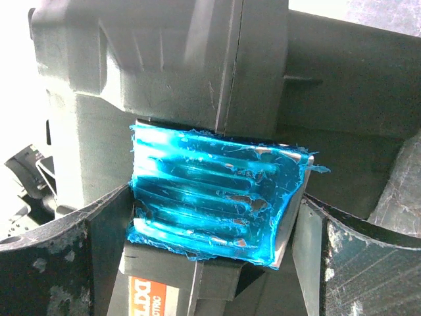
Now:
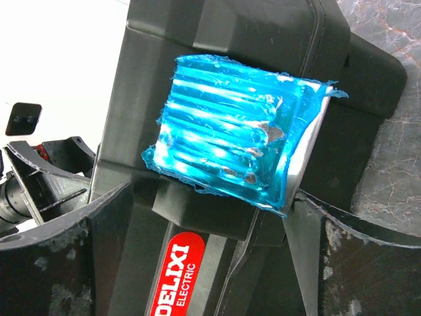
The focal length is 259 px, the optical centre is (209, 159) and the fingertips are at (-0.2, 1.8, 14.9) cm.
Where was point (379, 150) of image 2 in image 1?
[407, 176]
